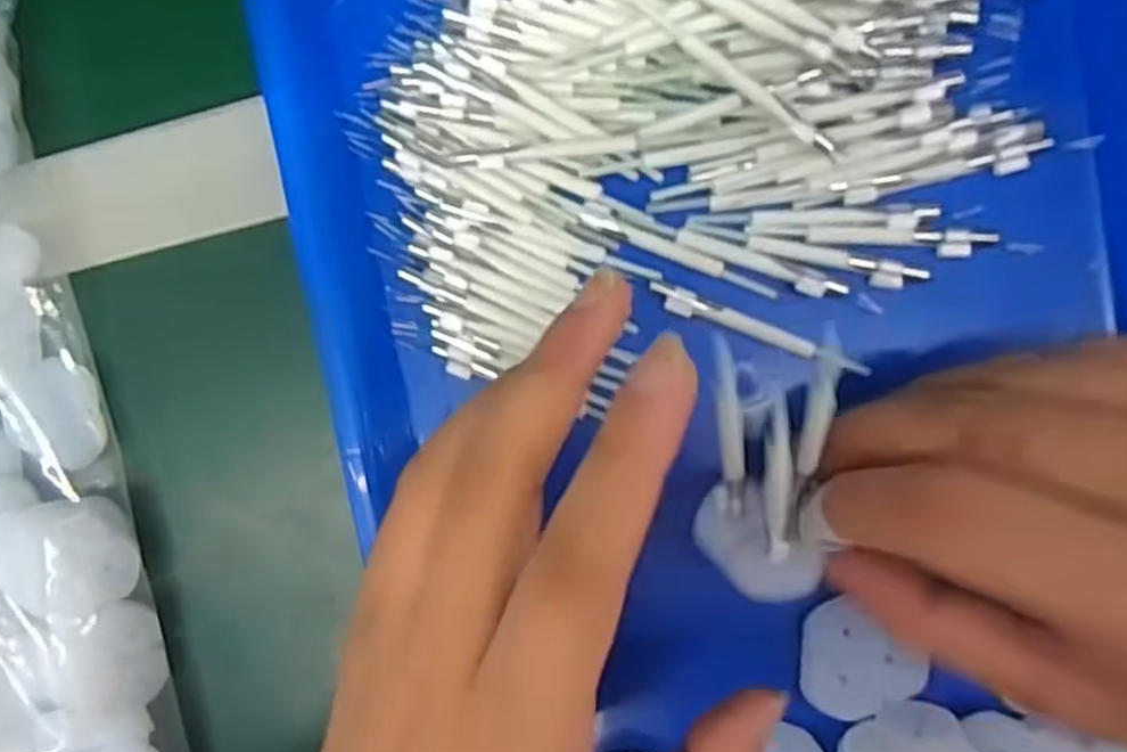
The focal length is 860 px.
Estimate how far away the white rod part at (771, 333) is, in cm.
26.1
